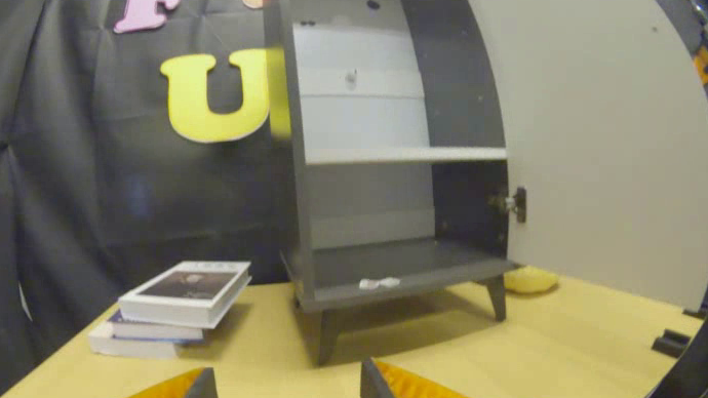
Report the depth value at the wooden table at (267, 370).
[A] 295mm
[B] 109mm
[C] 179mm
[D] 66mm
[B]
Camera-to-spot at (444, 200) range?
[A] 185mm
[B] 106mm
[A]
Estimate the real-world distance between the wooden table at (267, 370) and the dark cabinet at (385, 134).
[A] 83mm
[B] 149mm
[B]
